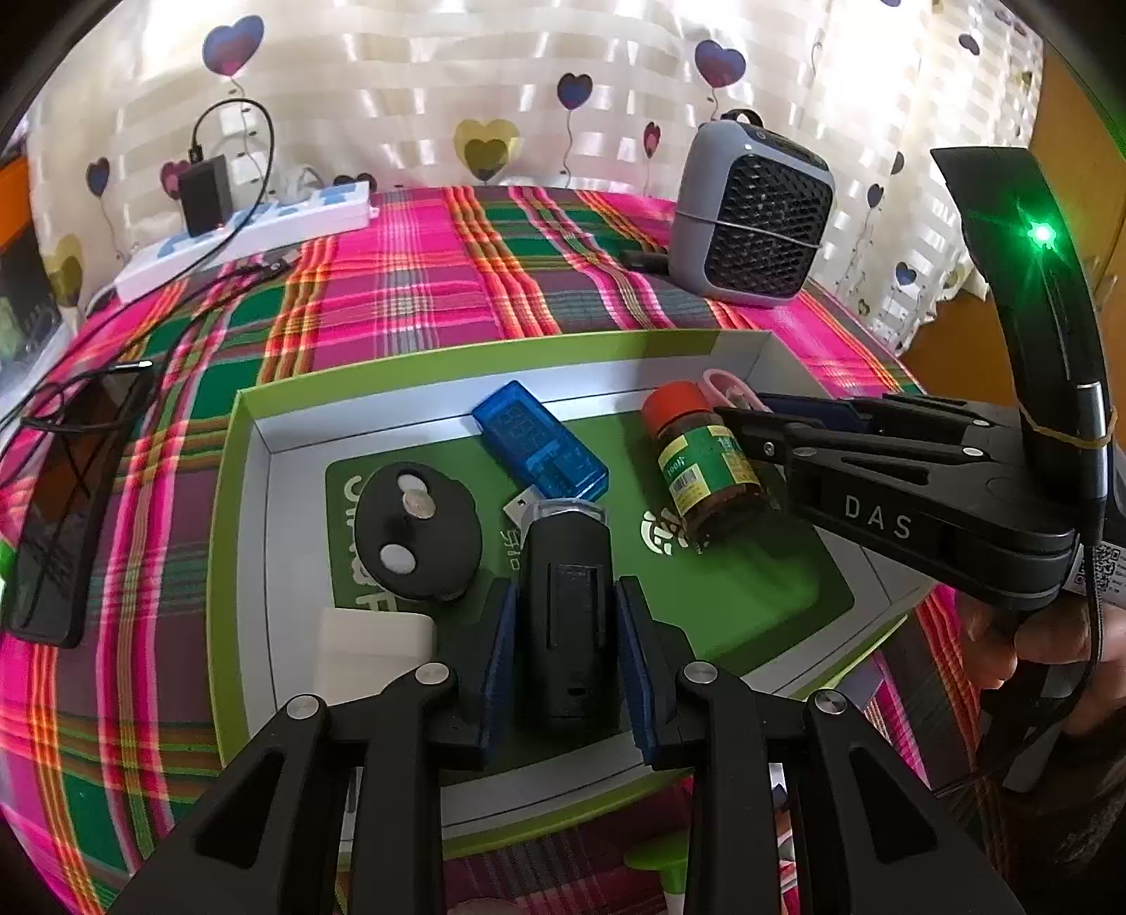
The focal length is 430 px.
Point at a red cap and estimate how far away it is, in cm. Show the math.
Location: (678, 398)
Edge pixels: (643, 419), (701, 391)
Size in the image = sqrt((701 - 643)^2 + (419 - 391)^2) = 64 px
Actual size: about 2.6 cm
Depth = focal length * actual size / size in the image = 430 * 2.6 / 64 = 17.5 cm
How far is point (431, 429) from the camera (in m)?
0.164
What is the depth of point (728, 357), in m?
0.199
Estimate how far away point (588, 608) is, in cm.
10.9
